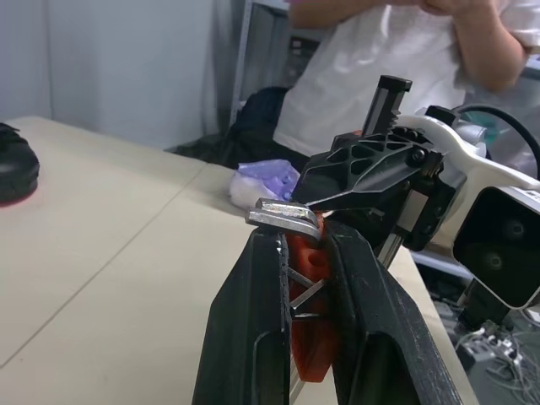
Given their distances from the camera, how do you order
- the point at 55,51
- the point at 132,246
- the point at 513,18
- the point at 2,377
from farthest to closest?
1. the point at 55,51
2. the point at 513,18
3. the point at 132,246
4. the point at 2,377

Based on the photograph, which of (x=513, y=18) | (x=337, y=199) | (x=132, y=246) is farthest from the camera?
(x=513, y=18)

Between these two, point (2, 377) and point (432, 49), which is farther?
point (432, 49)

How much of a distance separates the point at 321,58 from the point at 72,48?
666mm

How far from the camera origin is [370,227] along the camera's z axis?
14.2 cm

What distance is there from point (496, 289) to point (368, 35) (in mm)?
688

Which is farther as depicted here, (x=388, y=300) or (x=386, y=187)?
(x=386, y=187)

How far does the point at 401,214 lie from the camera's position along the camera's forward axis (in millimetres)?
141

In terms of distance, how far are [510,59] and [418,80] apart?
0.550 ft

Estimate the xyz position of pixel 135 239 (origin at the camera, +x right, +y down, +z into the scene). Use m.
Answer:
(-0.163, 0.041, 0.400)

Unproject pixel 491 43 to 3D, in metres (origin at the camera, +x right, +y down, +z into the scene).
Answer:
(0.413, -0.305, 0.614)

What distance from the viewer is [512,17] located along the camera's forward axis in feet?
2.095

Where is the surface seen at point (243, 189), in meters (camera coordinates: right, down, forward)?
(-0.043, -0.026, 0.531)

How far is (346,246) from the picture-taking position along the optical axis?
78mm

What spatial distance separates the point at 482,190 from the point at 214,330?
13.6cm

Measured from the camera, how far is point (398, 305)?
0.065m

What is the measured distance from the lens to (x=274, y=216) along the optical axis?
88mm

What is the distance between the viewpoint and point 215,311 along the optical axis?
66 mm

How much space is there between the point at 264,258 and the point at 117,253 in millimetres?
345

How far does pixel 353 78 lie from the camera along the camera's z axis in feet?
2.358

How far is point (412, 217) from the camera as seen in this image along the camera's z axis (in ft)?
0.463

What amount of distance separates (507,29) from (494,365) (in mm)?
1096

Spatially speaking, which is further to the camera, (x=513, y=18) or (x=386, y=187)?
(x=513, y=18)
